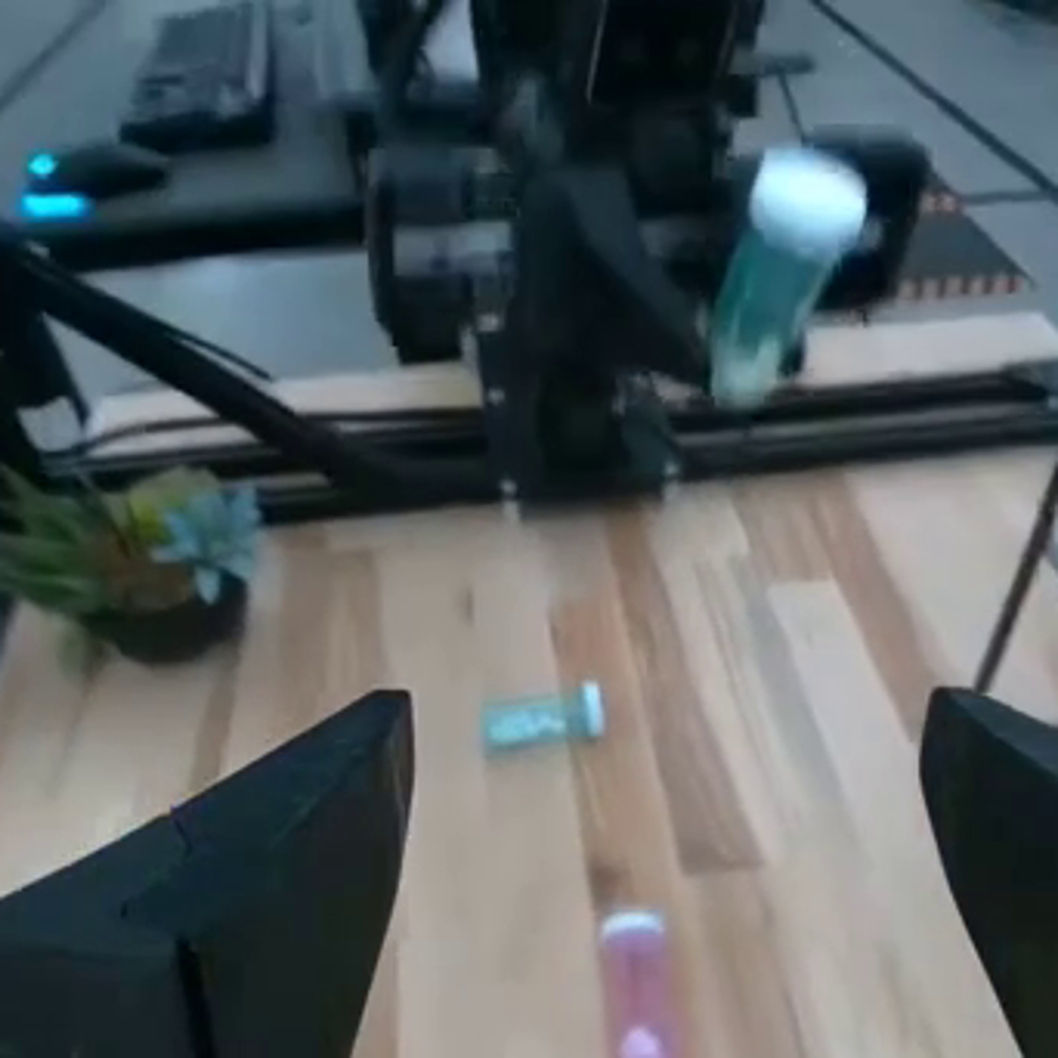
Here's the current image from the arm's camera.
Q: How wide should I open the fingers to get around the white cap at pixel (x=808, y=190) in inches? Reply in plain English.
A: Somewhere near 1.0 inches.
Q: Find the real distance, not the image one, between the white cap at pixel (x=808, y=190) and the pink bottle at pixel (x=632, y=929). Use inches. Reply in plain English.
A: Just about 12.1 inches.
